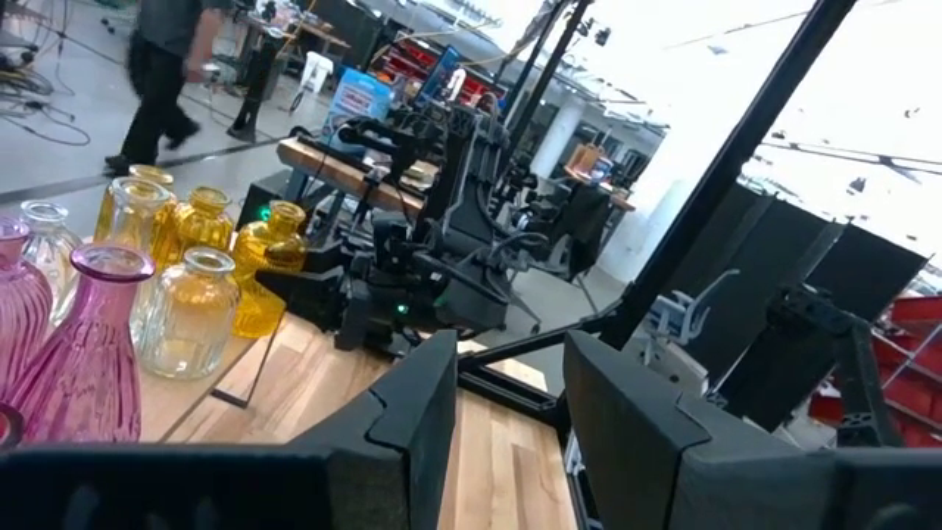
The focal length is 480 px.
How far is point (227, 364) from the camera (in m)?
0.41
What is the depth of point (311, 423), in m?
0.60
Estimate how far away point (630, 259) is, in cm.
474.2
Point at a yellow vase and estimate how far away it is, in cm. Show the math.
Position in the image: (197, 227)
Endpoints: (154, 236), (226, 215)
Size in pixels = √((226 − 154)² + (236 − 215)²) = 75 px
Real size ≈ 6.1 cm
Distance from the camera = focal length × real size / size in pixels = 480 × 6.1 / 75 = 39.0 cm
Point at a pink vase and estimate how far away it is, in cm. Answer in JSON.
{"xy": [77, 395], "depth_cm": 23.6}
